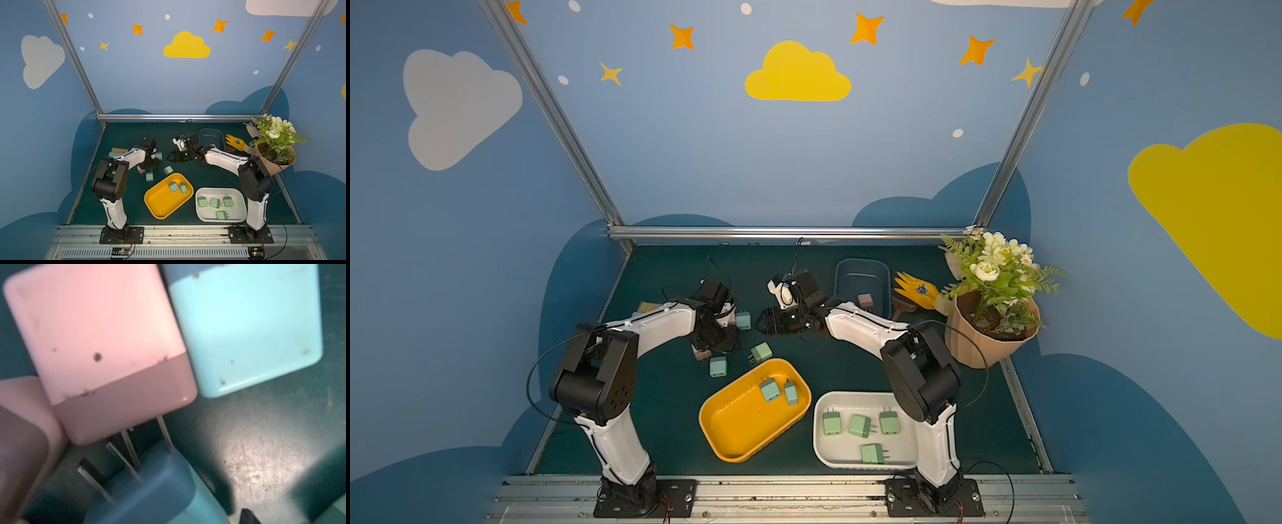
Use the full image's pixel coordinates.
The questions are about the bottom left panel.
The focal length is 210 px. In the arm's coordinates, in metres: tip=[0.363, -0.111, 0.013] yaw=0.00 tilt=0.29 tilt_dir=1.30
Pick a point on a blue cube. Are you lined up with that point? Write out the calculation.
Blue cube: pixel (246, 317)
Spot straight below the gripper: (172, 508)
Gap right in the image ≈ 0.019 m
Gap up in the image ≈ 0.074 m
Image right, in the arm's axes = (cos(yaw), sin(yaw)) = (cos(0.00), sin(0.00)) = (1.000, 0.000)
Image up, in the arm's axes = (-sin(yaw), cos(yaw)) = (0.000, 1.000)
Move = gap right × image right + gap up × image up = 0.019 × (1.000, 0.000) + 0.074 × (0.000, 1.000) = (0.019, 0.074) m
New position = tip + move = (0.363, -0.111) + (0.019, 0.074) = (0.382, -0.037) m
Distance to move = √(0.019² + 0.074²) = 0.076 m
Lined up (within 0.02 m)? 0.076 ≥ 0.02, so no
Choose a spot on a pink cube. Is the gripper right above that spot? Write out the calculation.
Pink cube: pixel (98, 327)
Spot straight below the gripper: (172, 508)
Gap right in the image ≈ -0.022 m
Gap up in the image ≈ 0.071 m
Image right, in the arm's axes = (cos(yaw), sin(yaw)) = (cos(0.00), sin(0.00)) = (1.000, 0.000)
Image up, in the arm's axes = (-sin(yaw), cos(yaw)) = (0.000, 1.000)
Move = gap right × image right + gap up × image up = -0.022 × (1.000, 0.000) + 0.071 × (0.000, 1.000) = (-0.022, 0.071) m
New position = tip + move = (0.363, -0.111) + (-0.022, 0.071) = (0.341, -0.040) m
Distance to move = √((-0.022)² + 0.071²) = 0.074 m
Lined up (within 0.02 m)? 0.074 ≥ 0.02, so no
